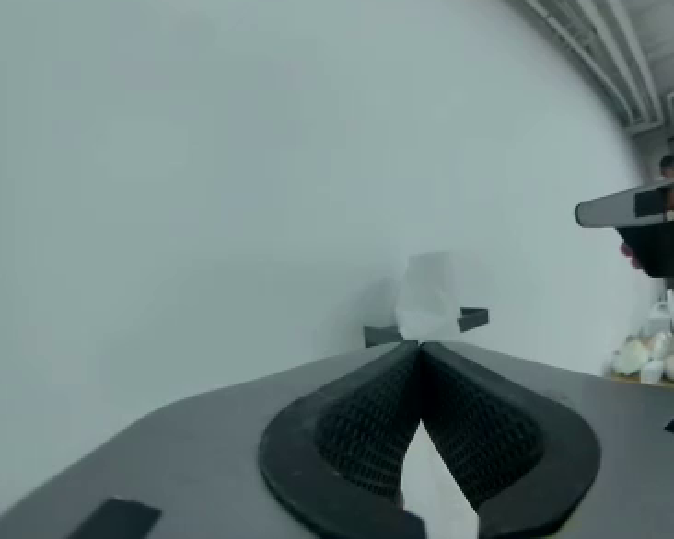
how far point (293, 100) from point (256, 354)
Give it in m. Roughly 0.346 metres.
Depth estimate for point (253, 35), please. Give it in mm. Depth: 341 millimetres.
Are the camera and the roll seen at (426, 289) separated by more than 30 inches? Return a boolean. false
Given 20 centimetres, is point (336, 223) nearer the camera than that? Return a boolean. false
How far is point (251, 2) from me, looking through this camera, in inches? Looks like 13.2 inches.
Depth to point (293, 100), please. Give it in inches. Approximately 14.5 inches.
